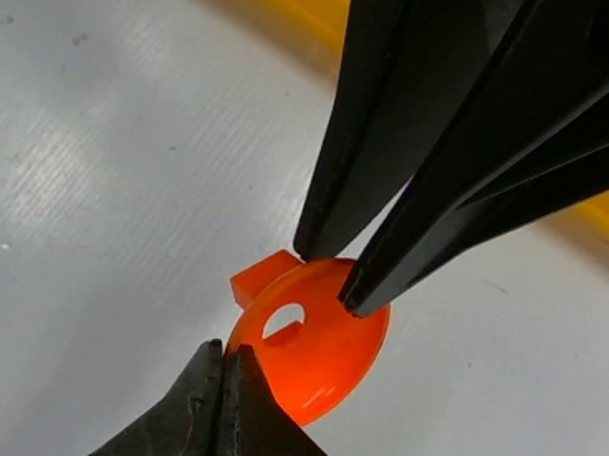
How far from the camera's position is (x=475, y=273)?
0.418m

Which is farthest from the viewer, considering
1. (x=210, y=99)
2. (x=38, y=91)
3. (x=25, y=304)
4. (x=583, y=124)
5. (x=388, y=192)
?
(x=210, y=99)

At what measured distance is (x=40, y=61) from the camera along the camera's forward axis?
367mm

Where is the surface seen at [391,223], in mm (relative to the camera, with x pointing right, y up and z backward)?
(16, 1, -126)

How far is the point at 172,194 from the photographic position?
37.3 centimetres

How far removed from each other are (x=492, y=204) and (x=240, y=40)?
11.85 inches

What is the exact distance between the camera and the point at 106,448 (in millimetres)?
84

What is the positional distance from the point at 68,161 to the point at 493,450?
30.6cm

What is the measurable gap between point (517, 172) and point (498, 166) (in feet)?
0.059

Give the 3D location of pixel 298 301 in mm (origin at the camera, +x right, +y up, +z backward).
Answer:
(-2, -17, -150)

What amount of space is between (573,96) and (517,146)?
0.038 feet

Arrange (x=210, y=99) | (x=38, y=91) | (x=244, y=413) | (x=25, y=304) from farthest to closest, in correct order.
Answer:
(x=210, y=99)
(x=38, y=91)
(x=25, y=304)
(x=244, y=413)

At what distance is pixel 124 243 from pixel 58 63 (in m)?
0.112

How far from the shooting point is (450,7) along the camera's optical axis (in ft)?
0.375

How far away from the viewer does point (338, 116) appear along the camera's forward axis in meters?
0.128

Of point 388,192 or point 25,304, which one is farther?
point 25,304

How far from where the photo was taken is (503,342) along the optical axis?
0.414m

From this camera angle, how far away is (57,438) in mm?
328

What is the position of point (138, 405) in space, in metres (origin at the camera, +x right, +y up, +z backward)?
(-0.091, -0.097, -0.343)

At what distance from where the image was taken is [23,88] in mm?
362

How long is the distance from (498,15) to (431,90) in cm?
1.7

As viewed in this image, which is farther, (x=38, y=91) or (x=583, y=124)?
(x=38, y=91)
